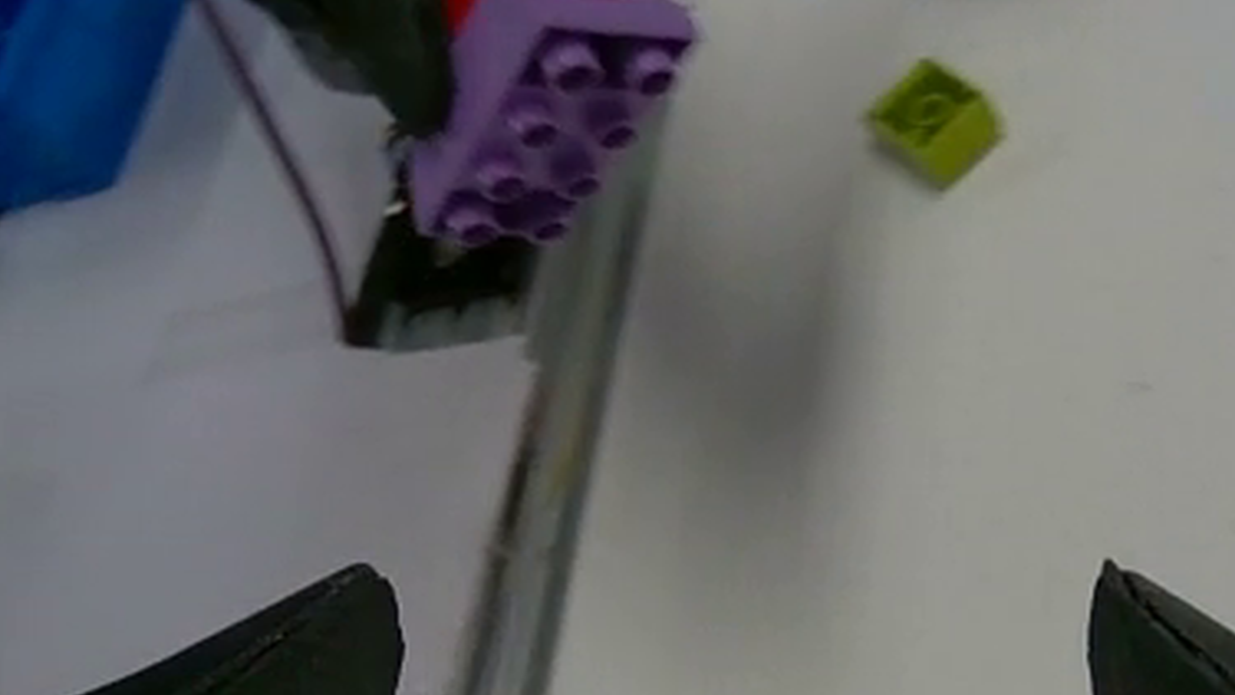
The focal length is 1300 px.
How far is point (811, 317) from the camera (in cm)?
47.0
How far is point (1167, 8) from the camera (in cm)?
45.8
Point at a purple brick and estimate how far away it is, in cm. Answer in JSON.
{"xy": [558, 67], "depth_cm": 21.5}
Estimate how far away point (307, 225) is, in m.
0.653
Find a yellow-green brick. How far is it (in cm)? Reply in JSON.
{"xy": [933, 123], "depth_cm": 45.8}
